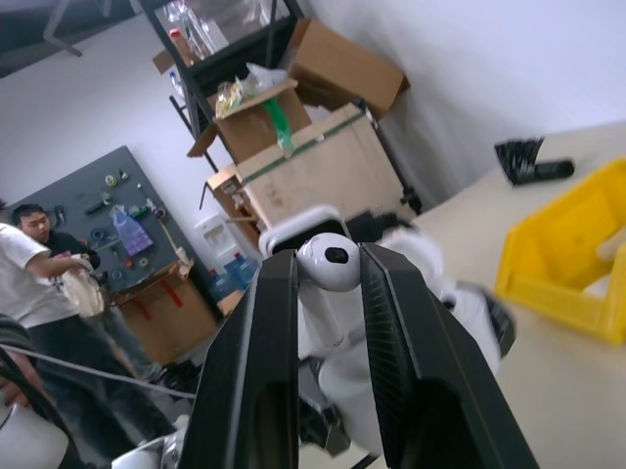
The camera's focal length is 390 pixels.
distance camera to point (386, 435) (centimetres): 7
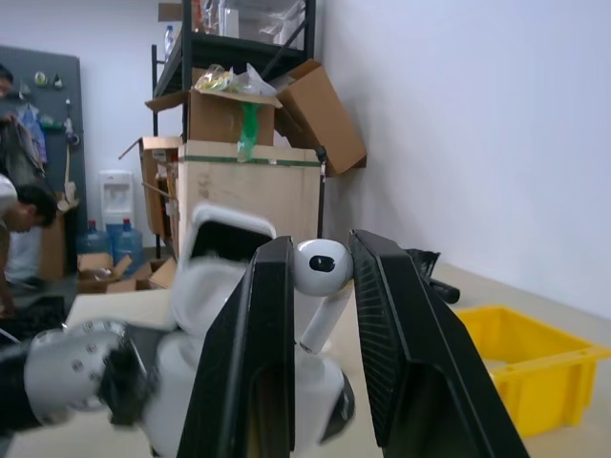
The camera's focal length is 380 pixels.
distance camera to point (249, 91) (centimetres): 100
